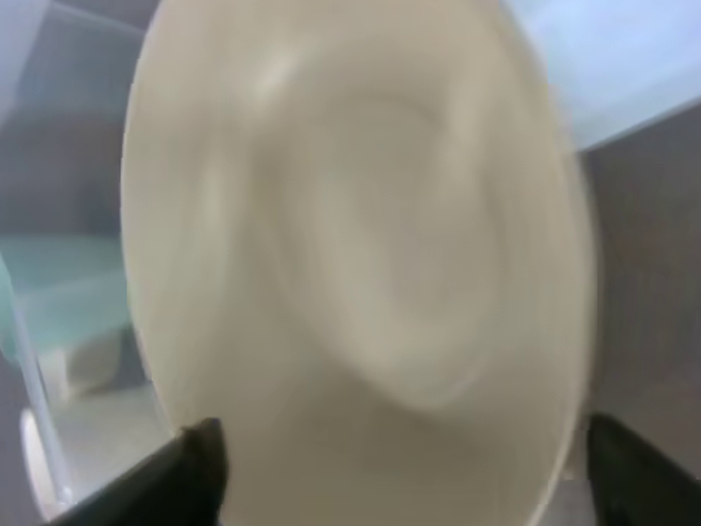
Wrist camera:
Need the closer of the spot at x=418, y=248 and the spot at x=495, y=167 to the camera.
Answer: The spot at x=495, y=167.
Please compare the spot at x=499, y=271 and the spot at x=263, y=104 and say which is nearer to the camera.
Answer: It looks like the spot at x=499, y=271 is nearer.
quick q: the spot at x=355, y=239 under 50 cm from the cam?
Answer: Yes
how far away is the spot at x=658, y=514 from the camera in this shot
Answer: About 5.9 cm from the camera.
Depth reading at the spot at x=228, y=122?
Answer: 21.0 cm.
Calculate the distance from the spot at x=499, y=271 to the spot at x=228, y=122.
Answer: Roughly 12.5 cm.
What distance separates the spot at x=658, y=514 from the spot at x=355, y=239?
Answer: Straight line: 15.4 cm.
